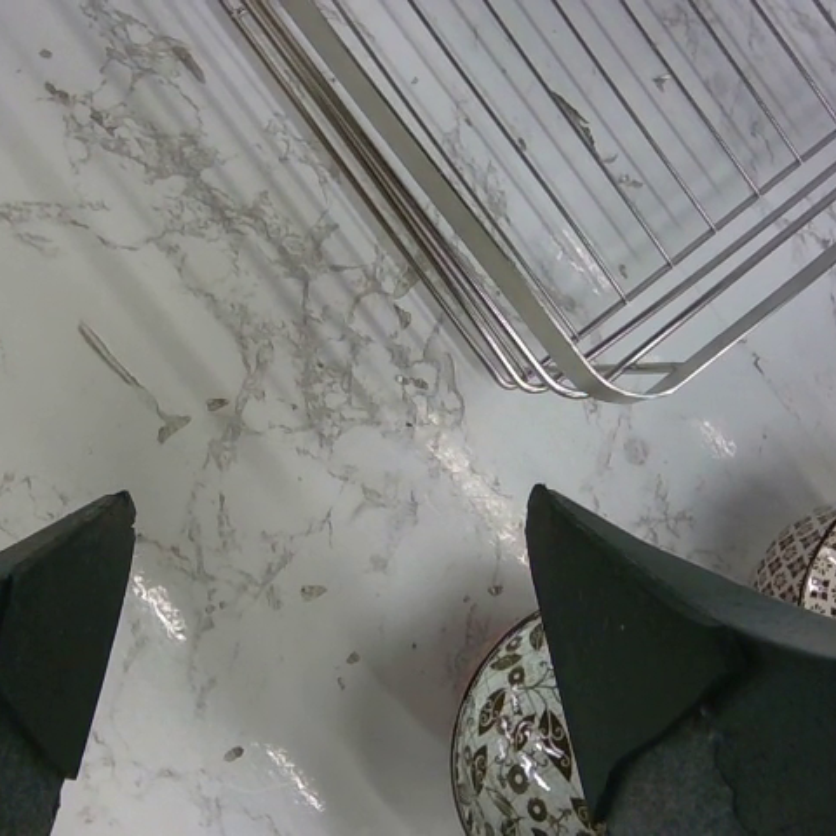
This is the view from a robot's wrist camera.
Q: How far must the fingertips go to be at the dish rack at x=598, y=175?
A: 26.2 centimeters.
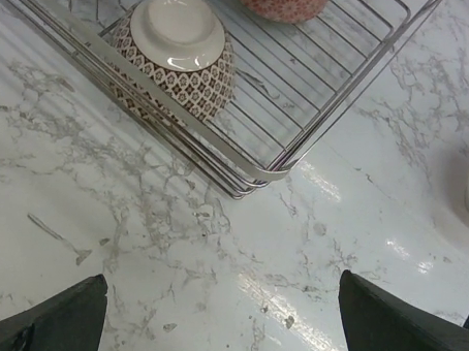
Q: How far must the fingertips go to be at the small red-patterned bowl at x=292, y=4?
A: 34.5 centimeters.
